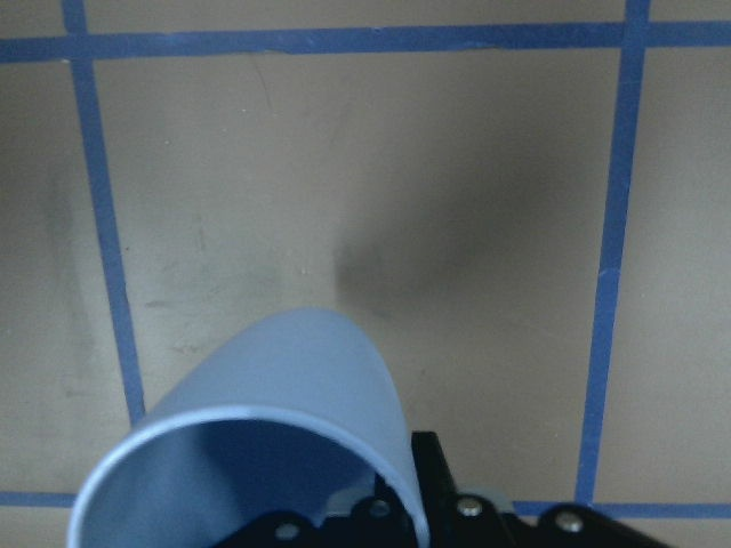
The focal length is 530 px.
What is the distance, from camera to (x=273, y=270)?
0.253 metres

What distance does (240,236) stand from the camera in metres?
0.249

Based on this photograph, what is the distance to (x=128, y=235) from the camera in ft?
0.825

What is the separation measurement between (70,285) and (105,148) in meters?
0.071

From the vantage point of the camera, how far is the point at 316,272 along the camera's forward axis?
0.830ft

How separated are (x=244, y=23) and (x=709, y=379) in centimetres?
27.3

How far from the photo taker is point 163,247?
25.2 cm

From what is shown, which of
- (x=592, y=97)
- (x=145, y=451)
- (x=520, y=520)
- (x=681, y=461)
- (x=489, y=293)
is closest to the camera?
(x=520, y=520)

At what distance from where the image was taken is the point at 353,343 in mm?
186

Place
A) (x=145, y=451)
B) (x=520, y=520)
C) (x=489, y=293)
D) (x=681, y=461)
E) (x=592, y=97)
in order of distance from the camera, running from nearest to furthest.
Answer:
(x=520, y=520)
(x=145, y=451)
(x=592, y=97)
(x=489, y=293)
(x=681, y=461)

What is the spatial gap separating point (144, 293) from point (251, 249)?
5.9cm

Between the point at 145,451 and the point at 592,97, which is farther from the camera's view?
the point at 592,97

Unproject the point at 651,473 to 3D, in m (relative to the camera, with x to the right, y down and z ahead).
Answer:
(0.149, 0.104, 0.277)

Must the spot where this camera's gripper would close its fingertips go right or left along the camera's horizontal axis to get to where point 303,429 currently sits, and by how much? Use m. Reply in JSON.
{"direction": "left", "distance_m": 0.035}

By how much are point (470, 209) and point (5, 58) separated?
0.707 feet

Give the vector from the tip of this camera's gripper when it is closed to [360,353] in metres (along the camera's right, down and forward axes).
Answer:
(-0.014, -0.031, 0.018)

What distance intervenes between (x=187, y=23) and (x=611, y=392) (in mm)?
260

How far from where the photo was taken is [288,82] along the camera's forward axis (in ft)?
0.750

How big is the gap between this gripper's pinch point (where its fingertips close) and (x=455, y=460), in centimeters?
13.1

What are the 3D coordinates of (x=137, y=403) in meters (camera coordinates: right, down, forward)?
(-0.121, 0.068, 0.278)

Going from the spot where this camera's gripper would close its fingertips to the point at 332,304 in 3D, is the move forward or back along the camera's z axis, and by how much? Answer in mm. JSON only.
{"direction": "forward", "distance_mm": 97}

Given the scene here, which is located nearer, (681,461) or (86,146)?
(86,146)

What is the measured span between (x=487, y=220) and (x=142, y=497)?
0.174 m

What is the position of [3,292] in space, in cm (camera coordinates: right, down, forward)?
(-18.1, 0.9, 26.3)

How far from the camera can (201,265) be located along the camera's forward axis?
25.4cm

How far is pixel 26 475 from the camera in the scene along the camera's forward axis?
295 millimetres

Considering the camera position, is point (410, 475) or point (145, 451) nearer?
point (410, 475)
